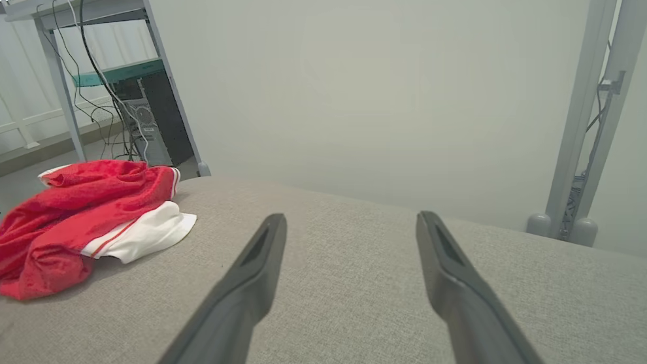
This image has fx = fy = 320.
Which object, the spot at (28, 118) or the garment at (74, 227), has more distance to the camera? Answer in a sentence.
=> Of the spot at (28, 118) and the garment at (74, 227), the one farther from the camera is the spot at (28, 118).
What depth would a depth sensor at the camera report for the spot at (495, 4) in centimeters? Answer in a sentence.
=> The range from the camera to the spot at (495, 4) is 47.6cm.
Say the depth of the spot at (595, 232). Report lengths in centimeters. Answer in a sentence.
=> The distance between the camera and the spot at (595, 232) comes out to 54.8cm.
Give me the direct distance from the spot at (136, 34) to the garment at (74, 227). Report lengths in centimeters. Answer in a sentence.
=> distance from the spot at (136, 34) to the garment at (74, 227) is roughly 277.5cm
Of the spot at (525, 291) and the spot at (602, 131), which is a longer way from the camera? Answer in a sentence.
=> Checking the spot at (525, 291) against the spot at (602, 131), the farther from the camera turns out to be the spot at (602, 131).
